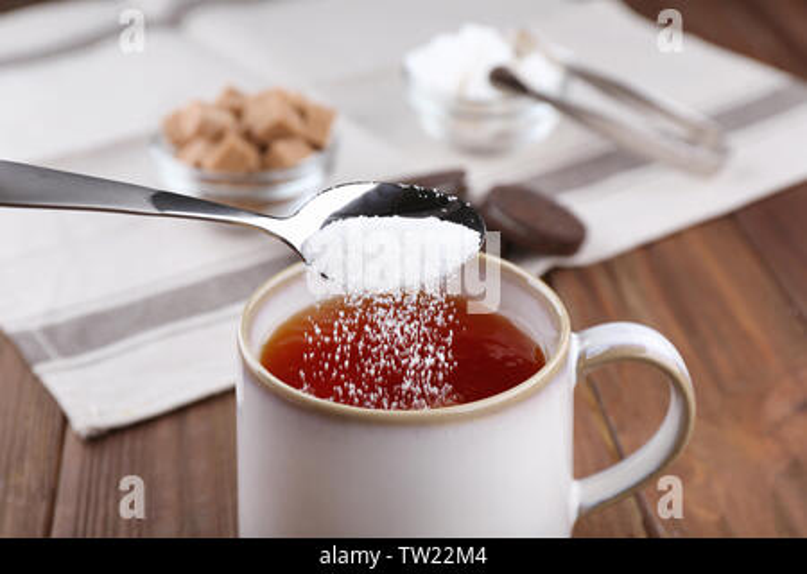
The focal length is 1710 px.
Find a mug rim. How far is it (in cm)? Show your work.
Location: (404, 415)
Edges: (242, 361), (562, 361)
Size in the image = 562 - 242 = 320 px
Actual size: about 8.3 cm
Distance from the camera = focal length * actual size / size in the image = 1710 * 8.3 / 320 = 44.4 cm
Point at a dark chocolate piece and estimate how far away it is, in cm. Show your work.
Location: (533, 221)
Edges: (485, 200), (581, 243)
Size in the image = sqrt((581 - 485)^2 + (243 - 200)^2) = 105 px
Actual size: about 3.9 cm
Distance from the camera = focal length * actual size / size in the image = 1710 * 3.9 / 105 = 63.5 cm
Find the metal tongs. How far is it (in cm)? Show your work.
Location: (637, 137)
Edges: (497, 67), (725, 158)
Size in the image = sqrt((725 - 497)^2 + (158 - 67)^2) = 245 px
Actual size: about 10.0 cm
Distance from the camera = focal length * actual size / size in the image = 1710 * 10.0 / 245 = 69.8 cm
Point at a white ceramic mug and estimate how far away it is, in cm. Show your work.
Location: (442, 447)
Edges: (241, 454), (693, 411)
Size in the image = sqrt((693 - 241)^2 + (454 - 411)^2) = 454 px
Actual size: about 11.9 cm
Distance from the camera = focal length * actual size / size in the image = 1710 * 11.9 / 454 = 44.8 cm
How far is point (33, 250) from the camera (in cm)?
64.1
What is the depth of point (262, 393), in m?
0.448
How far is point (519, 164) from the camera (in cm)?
70.0
